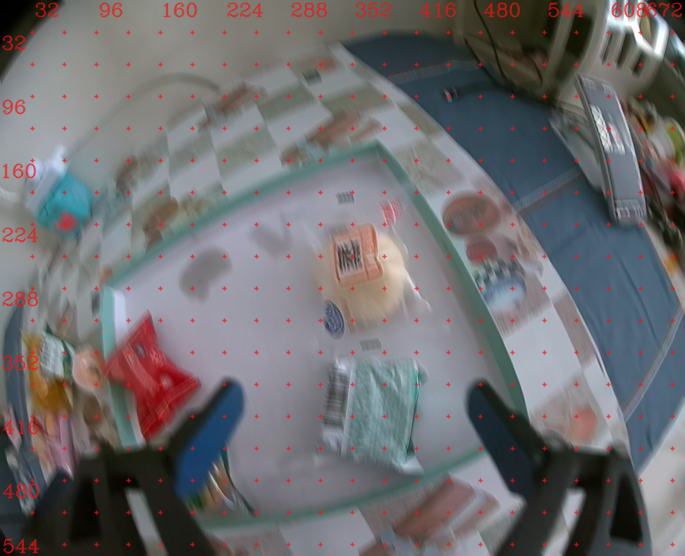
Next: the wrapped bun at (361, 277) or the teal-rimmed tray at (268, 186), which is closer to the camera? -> wrapped bun
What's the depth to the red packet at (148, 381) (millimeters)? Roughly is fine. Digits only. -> 153
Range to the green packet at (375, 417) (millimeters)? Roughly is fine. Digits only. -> 137
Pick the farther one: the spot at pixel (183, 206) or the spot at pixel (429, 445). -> spot at pixel (183, 206)
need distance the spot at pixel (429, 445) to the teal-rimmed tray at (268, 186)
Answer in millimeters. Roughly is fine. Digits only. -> 222
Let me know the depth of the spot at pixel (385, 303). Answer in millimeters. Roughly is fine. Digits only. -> 152
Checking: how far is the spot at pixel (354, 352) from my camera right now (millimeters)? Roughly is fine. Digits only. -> 178
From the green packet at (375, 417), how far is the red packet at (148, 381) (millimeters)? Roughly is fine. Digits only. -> 157
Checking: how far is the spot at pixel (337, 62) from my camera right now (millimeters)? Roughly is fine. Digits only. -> 308
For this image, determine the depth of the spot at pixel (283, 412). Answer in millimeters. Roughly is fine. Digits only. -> 171
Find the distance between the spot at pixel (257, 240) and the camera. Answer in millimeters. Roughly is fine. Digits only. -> 220
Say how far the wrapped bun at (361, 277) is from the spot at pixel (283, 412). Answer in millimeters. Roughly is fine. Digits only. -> 107
